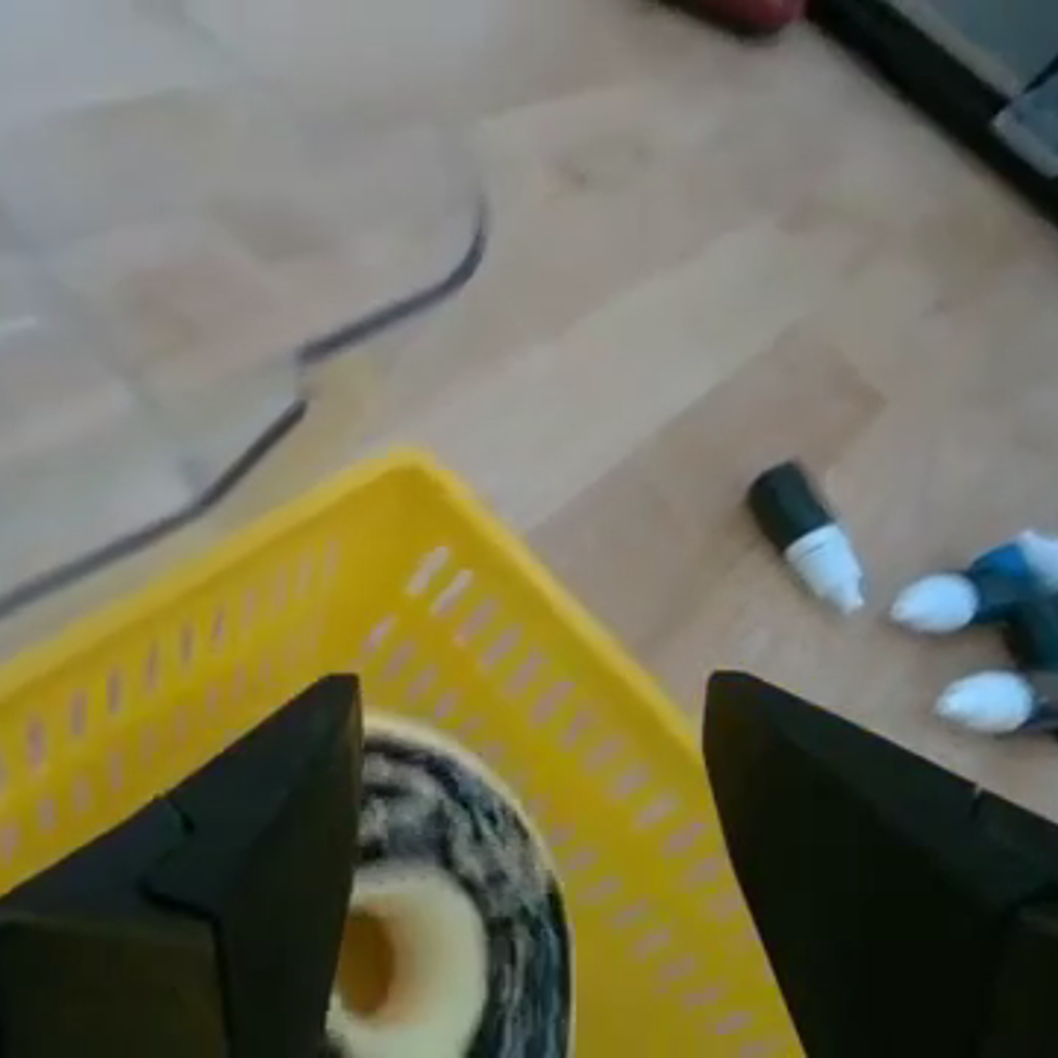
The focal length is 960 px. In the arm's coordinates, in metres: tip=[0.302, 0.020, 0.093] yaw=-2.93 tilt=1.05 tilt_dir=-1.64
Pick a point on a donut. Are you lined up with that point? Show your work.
Donut: pixel (451, 988)
Going straight down, the gripper lands at: (273, 920)
Error right in the picture ≈ 0.017 m
Error up in the picture ≈ -0.018 m
Picture right, in the arm's axes = (cos(yaw), sin(yaw)) = (cos(-2.93), sin(-2.93)) = (-0.978, -0.210)
Picture up, in the arm's axes = (-sin(yaw), cos(yaw)) = (0.210, -0.978)
Move = error right * picture right + error up * picture up = 0.017 * (-0.978, -0.210) + (-0.018) * (0.210, -0.978) = (-0.020, 0.014) m
Goal = tip + move = (0.302, 0.020) + (-0.020, 0.014) = (0.282, 0.034) m
Distance to move = sqrt((-0.020)^2 + 0.014^2) = 0.024 m
Lined up (within 0.02 m)? 0.024 >= 0.02, so no
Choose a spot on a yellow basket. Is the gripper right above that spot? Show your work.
Yellow basket: pixel (380, 586)
Going straight down, the gripper lands at: (273, 920)
Error right in the picture ≈ 0.005 m
Error up in the picture ≈ 0.056 m
Picture right, in the arm's axes = (cos(yaw), sin(yaw)) = (cos(-2.93), sin(-2.93)) = (-0.978, -0.210)
Picture up, in the arm's axes = (-sin(yaw), cos(yaw)) = (0.210, -0.978)
Move = error right * picture right + error up * picture up = 0.005 * (-0.978, -0.210) + 0.056 * (0.210, -0.978) = (0.007, -0.056) m
Goal = tip + move = (0.302, 0.020) + (0.007, -0.056) = (0.309, -0.036) m
Distance to move = sqrt(0.007^2 + (-0.056)^2) = 0.056 m
Lined up (within 0.02 m)? 0.056 >= 0.02, so no
